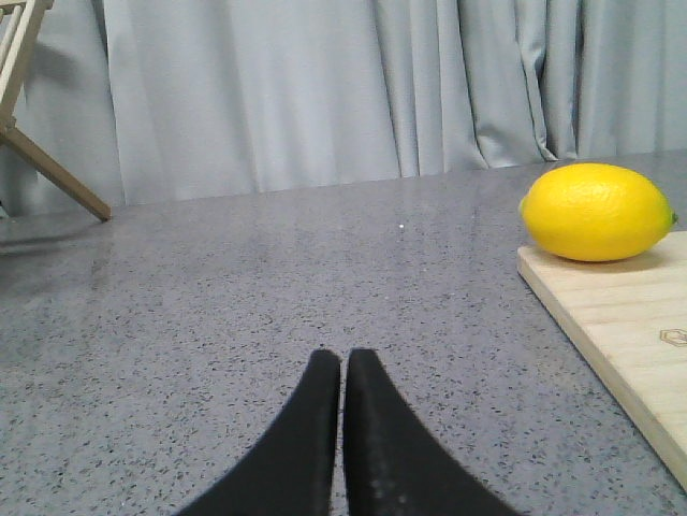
Q: how far are the fingertips from the lemon?
Approximately 261 millimeters.
